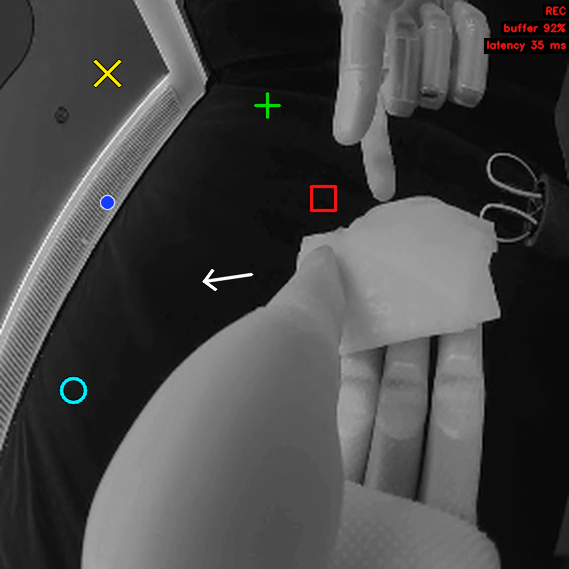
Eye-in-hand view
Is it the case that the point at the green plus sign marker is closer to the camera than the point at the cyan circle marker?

no

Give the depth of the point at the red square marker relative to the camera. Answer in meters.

0.83 m from the camera.

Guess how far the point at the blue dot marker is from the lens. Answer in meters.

About 1.09 m.

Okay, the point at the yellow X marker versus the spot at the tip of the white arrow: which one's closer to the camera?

The spot at the tip of the white arrow sits closer.

